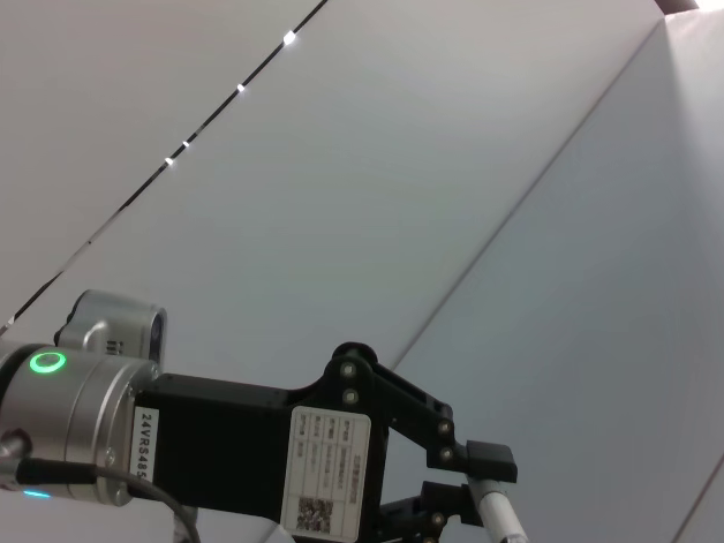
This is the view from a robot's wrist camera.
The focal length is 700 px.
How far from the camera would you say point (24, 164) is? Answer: 67.2 cm.
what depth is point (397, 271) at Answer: 85.1 cm.
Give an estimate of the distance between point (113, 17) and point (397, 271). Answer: 41.2 cm.
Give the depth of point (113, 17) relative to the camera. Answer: 70.6 cm.
